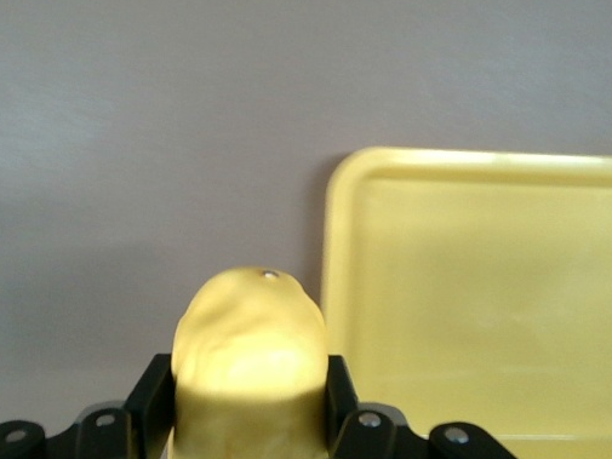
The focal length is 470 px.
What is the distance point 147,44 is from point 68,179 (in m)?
0.12

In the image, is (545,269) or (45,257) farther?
(545,269)

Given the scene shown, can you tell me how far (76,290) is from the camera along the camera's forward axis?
0.36 m

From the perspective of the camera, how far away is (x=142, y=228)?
1.153 ft

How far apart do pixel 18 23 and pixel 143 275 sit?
0.665 ft

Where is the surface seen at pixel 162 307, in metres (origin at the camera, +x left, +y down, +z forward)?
(0.113, 0.061, 0.364)

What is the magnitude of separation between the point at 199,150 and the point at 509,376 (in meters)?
0.31

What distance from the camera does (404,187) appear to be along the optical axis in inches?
14.28

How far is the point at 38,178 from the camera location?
338 millimetres

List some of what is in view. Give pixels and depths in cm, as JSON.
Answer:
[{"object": "potato", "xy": [247, 386], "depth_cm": 13.7}]

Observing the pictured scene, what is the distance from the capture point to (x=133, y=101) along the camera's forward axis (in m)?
0.33

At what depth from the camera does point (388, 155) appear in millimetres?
334

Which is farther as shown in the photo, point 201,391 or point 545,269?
point 545,269

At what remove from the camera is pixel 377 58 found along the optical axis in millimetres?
345

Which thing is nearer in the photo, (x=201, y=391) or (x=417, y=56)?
(x=201, y=391)

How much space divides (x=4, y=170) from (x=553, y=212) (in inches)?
16.57

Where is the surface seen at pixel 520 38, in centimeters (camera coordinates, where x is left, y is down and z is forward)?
(-15.8, -14.2, 35.2)

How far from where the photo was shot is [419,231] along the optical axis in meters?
0.37
